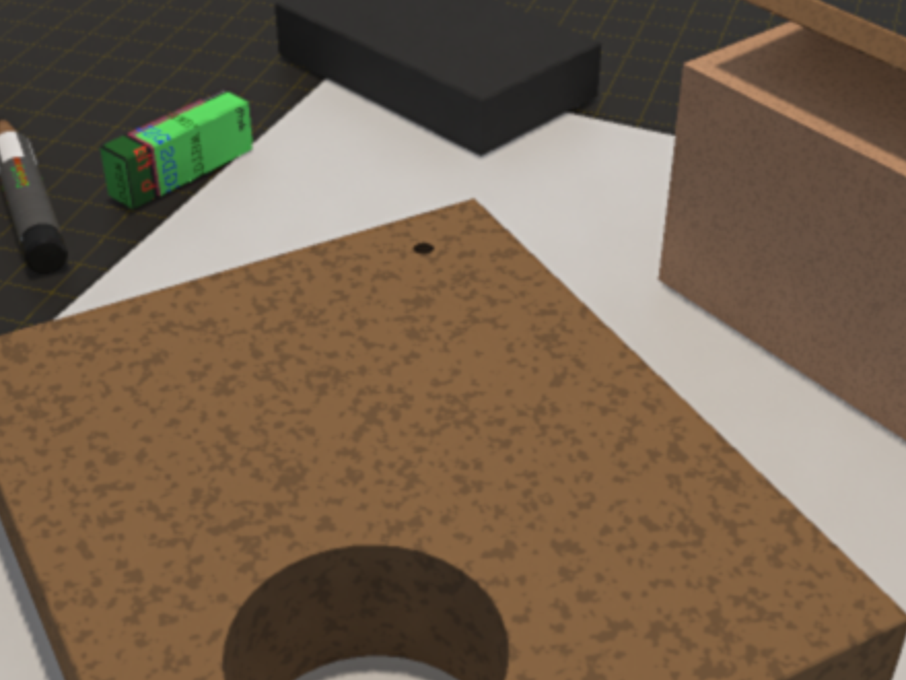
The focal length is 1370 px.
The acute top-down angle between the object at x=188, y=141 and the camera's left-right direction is 48 degrees.
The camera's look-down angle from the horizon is 38 degrees.
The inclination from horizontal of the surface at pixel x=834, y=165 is 90 degrees.
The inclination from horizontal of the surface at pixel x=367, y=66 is 90 degrees.
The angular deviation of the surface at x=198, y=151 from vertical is 0 degrees.
